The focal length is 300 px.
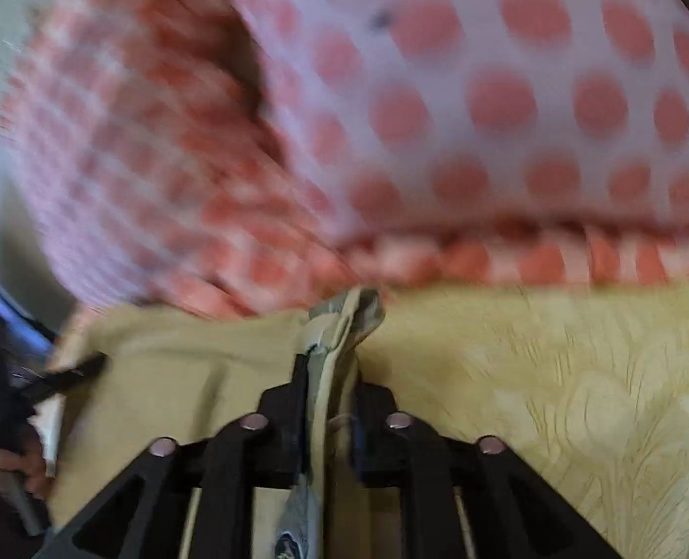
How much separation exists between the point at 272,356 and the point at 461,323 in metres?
0.090

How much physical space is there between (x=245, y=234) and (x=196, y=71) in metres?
0.151

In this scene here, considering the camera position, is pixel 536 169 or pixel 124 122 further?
pixel 124 122

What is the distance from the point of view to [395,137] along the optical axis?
0.121 m

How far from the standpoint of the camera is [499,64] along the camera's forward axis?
0.079 metres

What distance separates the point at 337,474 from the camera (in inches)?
3.37

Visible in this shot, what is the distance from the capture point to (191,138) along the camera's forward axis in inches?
7.52

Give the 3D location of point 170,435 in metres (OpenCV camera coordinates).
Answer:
(-0.096, 0.086, 0.132)

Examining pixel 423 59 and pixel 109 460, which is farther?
pixel 109 460

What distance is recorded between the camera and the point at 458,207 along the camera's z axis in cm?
13.4

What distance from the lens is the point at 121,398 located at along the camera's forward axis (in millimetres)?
168

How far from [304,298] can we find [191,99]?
7.08 inches

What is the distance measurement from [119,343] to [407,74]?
28.1 centimetres

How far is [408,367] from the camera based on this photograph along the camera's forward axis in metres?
0.133

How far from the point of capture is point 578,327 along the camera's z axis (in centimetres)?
10.6

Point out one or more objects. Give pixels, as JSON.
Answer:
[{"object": "waistband", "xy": [344, 323]}]

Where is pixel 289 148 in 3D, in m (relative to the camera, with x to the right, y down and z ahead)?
(-0.034, -0.084, 0.178)
